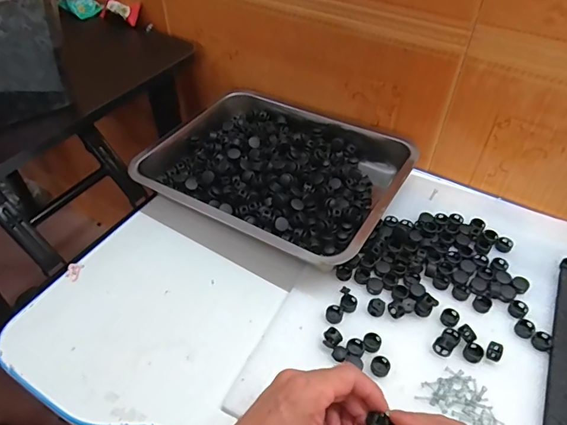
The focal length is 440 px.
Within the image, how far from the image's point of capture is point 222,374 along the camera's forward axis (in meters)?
0.415

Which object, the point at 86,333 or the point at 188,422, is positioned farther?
the point at 86,333

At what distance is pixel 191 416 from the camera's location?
0.390 meters

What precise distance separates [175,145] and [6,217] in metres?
0.249

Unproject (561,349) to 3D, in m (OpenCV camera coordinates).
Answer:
(0.262, 0.130, 0.416)

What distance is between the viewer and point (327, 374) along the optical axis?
1.095ft

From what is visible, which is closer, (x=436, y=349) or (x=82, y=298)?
(x=436, y=349)

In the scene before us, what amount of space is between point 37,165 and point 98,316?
1.099 m

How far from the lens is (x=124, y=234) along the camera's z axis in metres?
0.539

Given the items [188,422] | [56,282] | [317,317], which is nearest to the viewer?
[188,422]

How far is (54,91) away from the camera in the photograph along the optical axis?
53.5 cm

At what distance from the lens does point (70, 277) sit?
494 millimetres

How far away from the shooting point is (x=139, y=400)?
0.402m

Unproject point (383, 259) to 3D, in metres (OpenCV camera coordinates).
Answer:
(0.111, 0.052, 0.487)

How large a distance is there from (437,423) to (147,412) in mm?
248

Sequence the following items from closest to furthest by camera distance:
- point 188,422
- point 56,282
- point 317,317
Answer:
point 188,422, point 317,317, point 56,282

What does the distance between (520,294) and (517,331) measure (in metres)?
0.042

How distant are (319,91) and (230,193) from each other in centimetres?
20.5

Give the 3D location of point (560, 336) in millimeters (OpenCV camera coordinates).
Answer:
(268, 120, 426)

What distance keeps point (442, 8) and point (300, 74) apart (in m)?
0.213

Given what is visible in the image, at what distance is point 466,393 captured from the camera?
391 millimetres

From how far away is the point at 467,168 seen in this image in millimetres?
581
